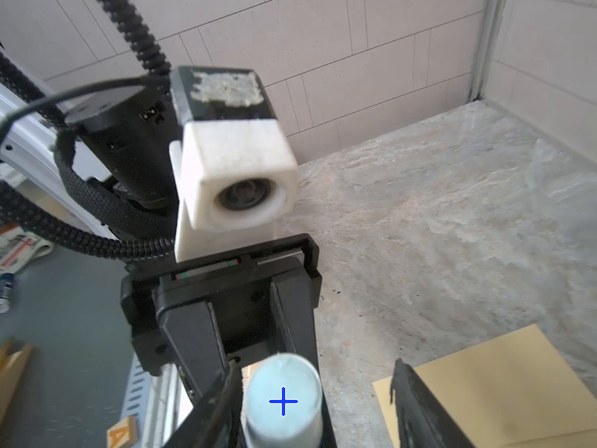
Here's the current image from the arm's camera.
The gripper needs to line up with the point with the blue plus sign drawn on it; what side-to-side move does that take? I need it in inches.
The off-center distance of the point with the blue plus sign drawn on it from the gripper centerline is 0.3 inches to the left.
